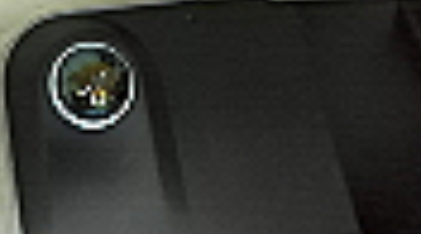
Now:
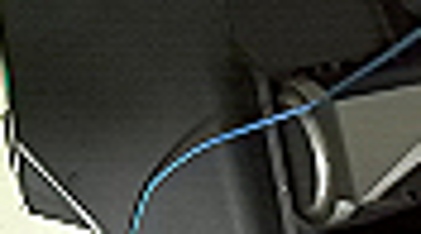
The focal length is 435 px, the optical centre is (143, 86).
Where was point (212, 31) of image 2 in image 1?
[340, 226]
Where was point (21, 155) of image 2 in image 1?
out of view
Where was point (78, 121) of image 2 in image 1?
out of view
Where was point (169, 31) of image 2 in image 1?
[283, 228]
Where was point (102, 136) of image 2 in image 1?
out of view
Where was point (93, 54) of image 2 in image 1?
out of view
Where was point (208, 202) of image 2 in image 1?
out of view
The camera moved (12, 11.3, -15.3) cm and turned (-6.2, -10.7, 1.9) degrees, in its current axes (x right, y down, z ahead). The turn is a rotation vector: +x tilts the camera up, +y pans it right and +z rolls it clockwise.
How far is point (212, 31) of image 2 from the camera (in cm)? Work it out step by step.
Same point in image 1: (340, 226)
Lens distortion: small
With the camera's turn undone = (340, 226) rotated by (6.2, 10.7, -1.9) degrees = (445, 180)
Parallax in x = 445 − 212 = 233 px
Pixels from centre = 445 − 143 = 302 px
Depth = (focal length × move right − pixels from centre × move ahead) ÷ parallax = (435 × 12 − 302 × (-15.3)) ÷ 233 = (5220 − (-4620.6)) ÷ 233 = 9840.6 ÷ 233 = 42.2 cm
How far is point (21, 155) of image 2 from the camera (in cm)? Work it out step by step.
Same point in image 1: out of view, so can't triangulate
Depth by eye ≈ 39.6 cm
